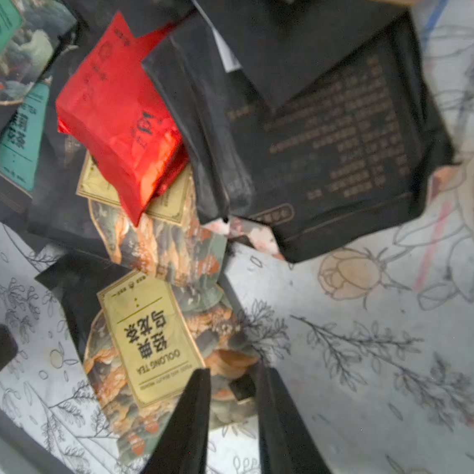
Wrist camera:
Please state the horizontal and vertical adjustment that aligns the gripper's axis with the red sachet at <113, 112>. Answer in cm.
Move 4.1 centimeters to the left and 7.7 centimeters up.
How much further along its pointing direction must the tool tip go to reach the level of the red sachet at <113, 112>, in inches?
I'd say 1.5 inches.
